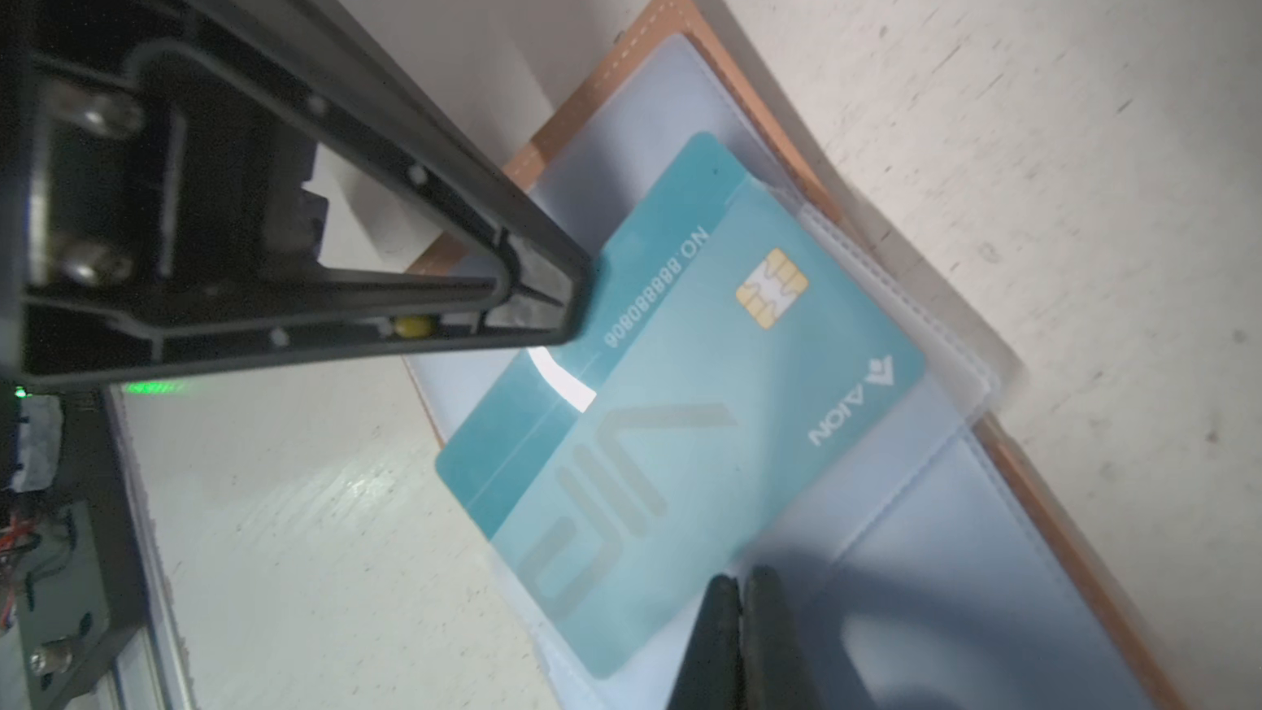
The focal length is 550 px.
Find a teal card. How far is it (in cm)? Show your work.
Position in the image: (641, 443)
Endpoints: (500, 554), (820, 246)
Size in the image = √((820 − 500)² + (554 − 246)²) = 444 px
True size ≈ 8.0 cm
Depth = focal length × true size / size in the image = 550 × 8.0 / 444 = 9.9 cm
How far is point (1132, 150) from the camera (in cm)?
8.1
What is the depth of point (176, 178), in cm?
8.3
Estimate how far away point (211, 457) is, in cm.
17.3
